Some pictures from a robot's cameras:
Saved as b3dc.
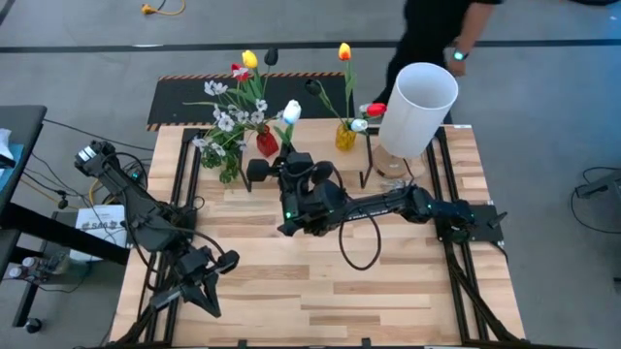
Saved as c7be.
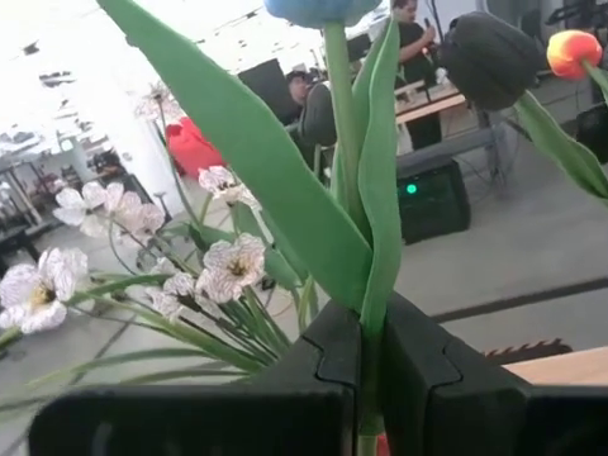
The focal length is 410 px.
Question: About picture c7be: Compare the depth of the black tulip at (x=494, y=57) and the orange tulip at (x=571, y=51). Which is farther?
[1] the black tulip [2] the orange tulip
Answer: 2

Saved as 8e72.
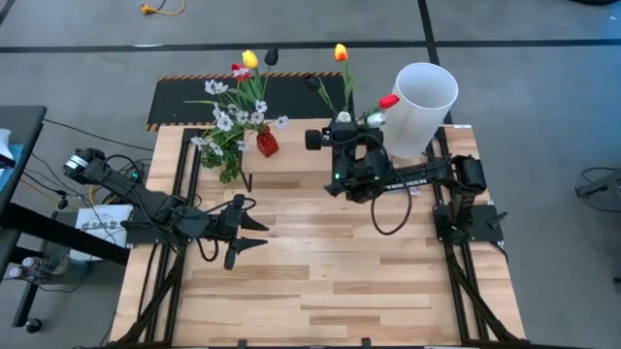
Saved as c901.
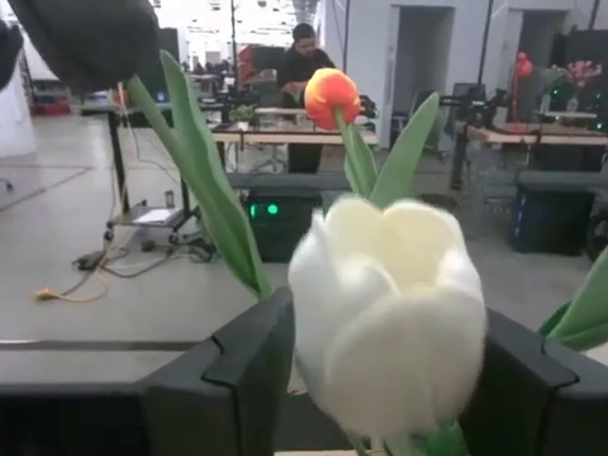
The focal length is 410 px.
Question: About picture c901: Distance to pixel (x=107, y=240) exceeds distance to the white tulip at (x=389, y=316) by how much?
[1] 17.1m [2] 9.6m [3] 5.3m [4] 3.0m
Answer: 4

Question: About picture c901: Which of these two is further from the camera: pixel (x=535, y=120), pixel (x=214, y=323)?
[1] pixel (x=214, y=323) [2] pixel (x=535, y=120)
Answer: 2

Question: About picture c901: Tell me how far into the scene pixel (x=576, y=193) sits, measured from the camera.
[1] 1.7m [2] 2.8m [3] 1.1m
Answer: 2

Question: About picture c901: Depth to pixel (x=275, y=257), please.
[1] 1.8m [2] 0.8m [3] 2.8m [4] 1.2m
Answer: 3

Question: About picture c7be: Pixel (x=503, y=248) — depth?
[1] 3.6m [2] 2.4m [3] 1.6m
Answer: 2

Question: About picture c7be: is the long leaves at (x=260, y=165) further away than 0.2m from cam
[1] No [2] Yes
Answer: 1

